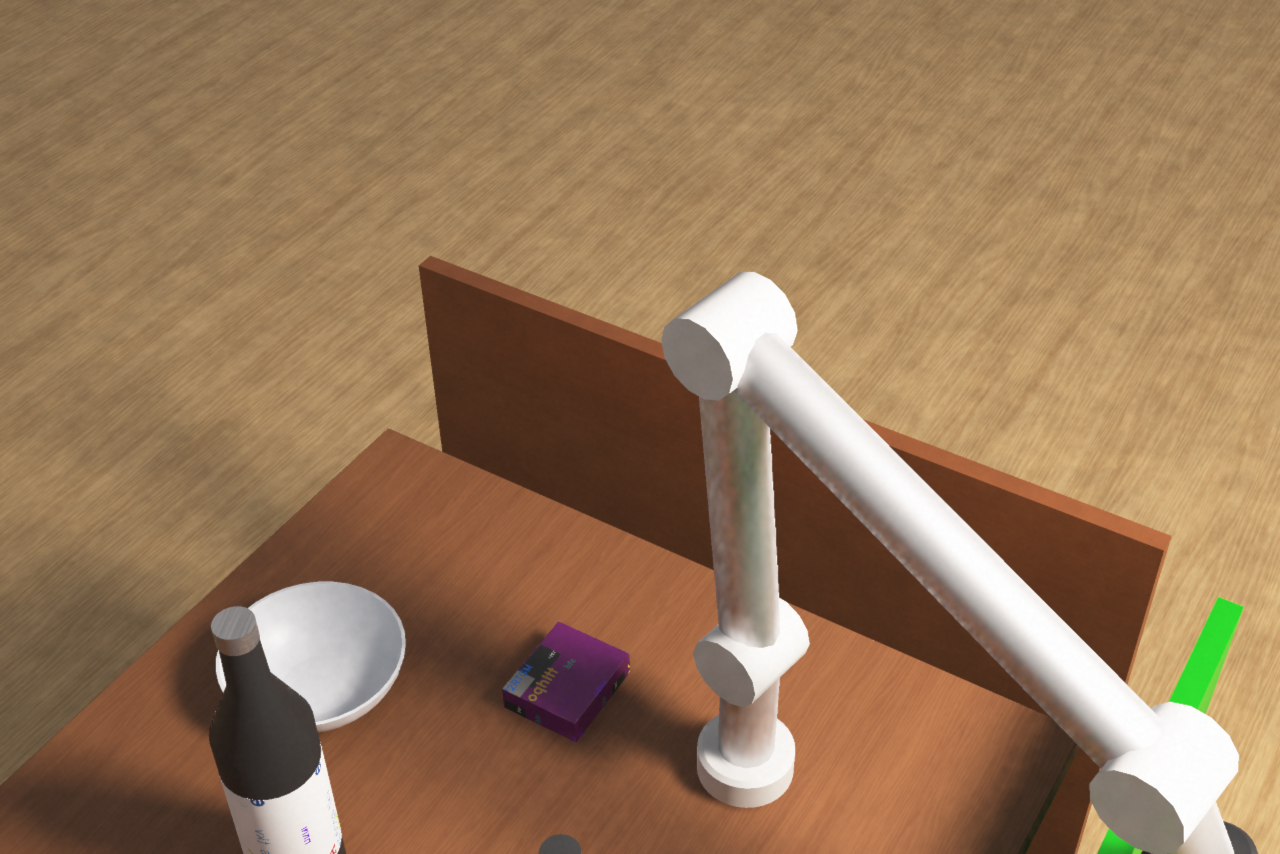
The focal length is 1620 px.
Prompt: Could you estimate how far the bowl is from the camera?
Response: 1.47 metres

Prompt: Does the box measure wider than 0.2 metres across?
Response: No

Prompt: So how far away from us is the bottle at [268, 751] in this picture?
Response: 1.15 metres

